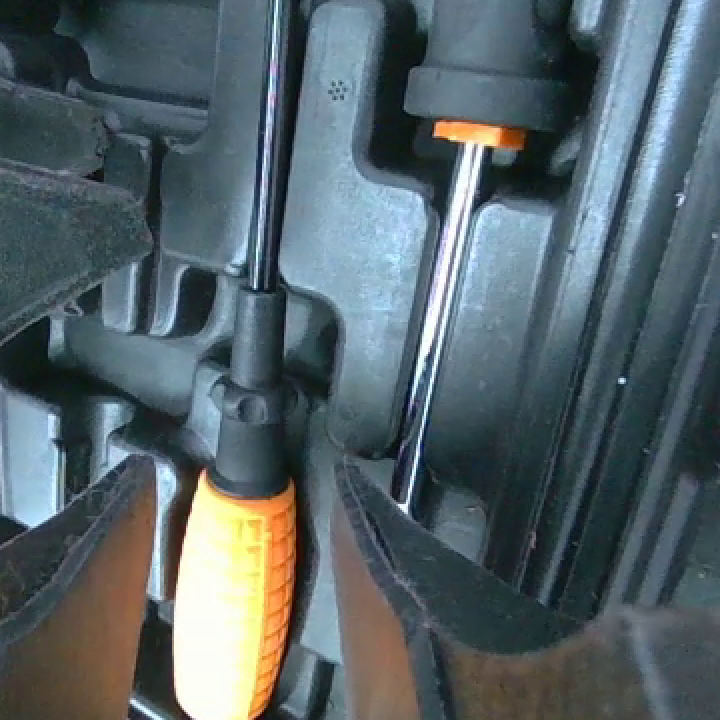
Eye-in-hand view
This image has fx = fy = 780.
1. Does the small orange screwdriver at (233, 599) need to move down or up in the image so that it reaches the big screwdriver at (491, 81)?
Up
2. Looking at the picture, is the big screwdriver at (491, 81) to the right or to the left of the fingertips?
Right
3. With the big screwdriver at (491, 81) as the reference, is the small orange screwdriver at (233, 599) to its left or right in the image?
Left
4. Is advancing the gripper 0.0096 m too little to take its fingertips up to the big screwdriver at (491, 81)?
Yes
